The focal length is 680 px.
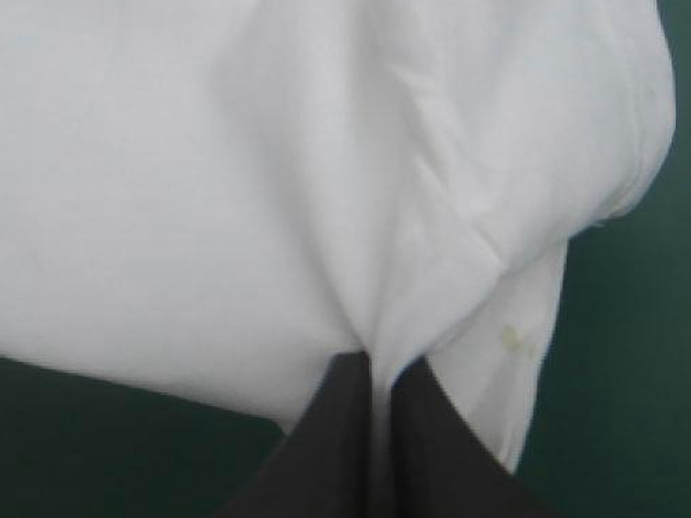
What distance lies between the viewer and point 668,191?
20.9 cm

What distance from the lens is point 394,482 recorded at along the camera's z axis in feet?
0.344

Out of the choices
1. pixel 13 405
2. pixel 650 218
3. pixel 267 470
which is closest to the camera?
pixel 267 470

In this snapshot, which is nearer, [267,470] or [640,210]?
[267,470]

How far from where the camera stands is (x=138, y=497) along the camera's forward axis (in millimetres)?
277

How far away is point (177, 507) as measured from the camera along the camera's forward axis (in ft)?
0.895

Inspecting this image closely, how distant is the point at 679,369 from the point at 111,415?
0.207 meters

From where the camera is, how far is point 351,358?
0.382ft

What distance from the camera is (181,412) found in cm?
26.6

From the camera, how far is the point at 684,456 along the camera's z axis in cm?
21.9

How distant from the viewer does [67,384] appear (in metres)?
0.278

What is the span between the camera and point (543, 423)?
230mm

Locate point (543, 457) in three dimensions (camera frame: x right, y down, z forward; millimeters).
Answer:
(66, 66, 231)

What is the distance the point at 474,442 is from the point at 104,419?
22.1 centimetres

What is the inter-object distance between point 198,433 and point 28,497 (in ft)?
0.275

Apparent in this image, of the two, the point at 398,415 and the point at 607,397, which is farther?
the point at 607,397

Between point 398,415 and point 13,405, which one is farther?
point 13,405

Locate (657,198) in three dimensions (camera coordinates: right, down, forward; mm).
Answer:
(97, -19, 210)

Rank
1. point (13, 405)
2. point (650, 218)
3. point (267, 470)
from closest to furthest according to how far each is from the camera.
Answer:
1. point (267, 470)
2. point (650, 218)
3. point (13, 405)

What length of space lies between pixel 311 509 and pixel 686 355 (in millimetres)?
178

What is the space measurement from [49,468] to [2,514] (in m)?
0.032

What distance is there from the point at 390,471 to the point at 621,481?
0.146 m

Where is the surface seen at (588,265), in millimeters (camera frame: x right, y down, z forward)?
(78, 2, 218)
